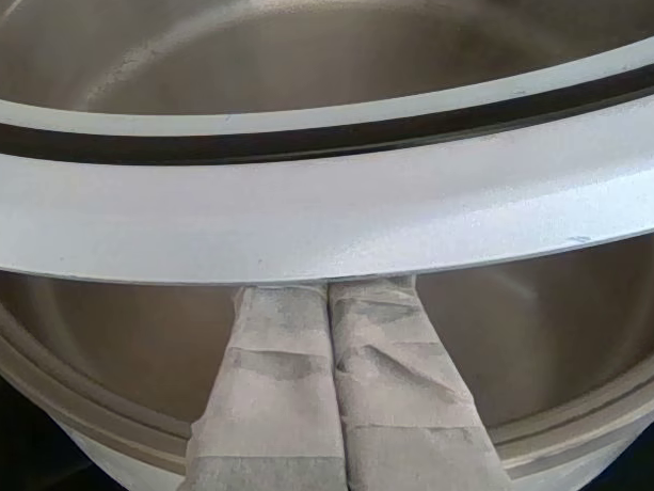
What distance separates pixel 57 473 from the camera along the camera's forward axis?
0.28 metres

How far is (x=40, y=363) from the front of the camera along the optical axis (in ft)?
0.58

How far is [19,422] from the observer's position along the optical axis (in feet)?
0.96

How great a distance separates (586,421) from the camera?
6.74 inches
